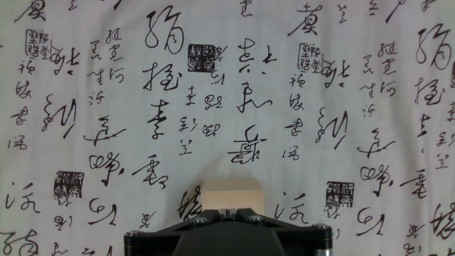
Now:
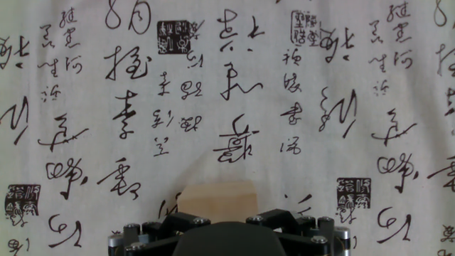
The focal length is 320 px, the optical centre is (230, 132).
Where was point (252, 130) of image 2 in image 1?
[261, 138]
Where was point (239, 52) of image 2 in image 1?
[254, 74]
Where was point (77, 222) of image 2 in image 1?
[113, 205]
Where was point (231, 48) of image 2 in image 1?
[248, 70]
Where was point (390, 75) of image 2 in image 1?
[376, 100]
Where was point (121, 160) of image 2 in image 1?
[152, 156]
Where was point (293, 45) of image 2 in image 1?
[299, 71]
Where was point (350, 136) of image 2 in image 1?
[340, 148]
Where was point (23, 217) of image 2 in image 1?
[68, 198]
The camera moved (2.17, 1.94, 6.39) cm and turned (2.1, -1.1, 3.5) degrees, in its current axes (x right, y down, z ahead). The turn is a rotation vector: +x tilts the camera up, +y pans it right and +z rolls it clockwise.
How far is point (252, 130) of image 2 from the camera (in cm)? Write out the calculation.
In image 1: (261, 138)
Lens distortion: small
With the camera's turn undone = (261, 138) rotated by (-2.1, 1.1, -3.5) degrees = (268, 148)
Shift in y = 148 − 130 = 18 px
Pixels from centre = 148 − 132 = 16 px
Depth = (focal length × move down − pixels from centre × move ahead) / shift = (320 × 1.94 − 16 × 6.39) / 18 = (620.8 − 102.24) / 18 = 518.56 / 18 = 28.8 cm
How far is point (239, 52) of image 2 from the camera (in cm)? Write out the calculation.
In image 1: (254, 74)
Lens distortion: small
With the camera's turn undone = (254, 74) rotated by (-2.1, 1.1, -3.5) degrees = (257, 84)
Shift in y = 84 − 52 = 32 px
Pixels from centre = 84 − 132 = -48 px
Depth = (focal length × move down − pixels from centre × move ahead) / shift = (320 × 1.94 − (-48) × 6.39) / 32 = (620.8 − (-306.72)) / 32 = 927.52 / 32 = 29.0 cm
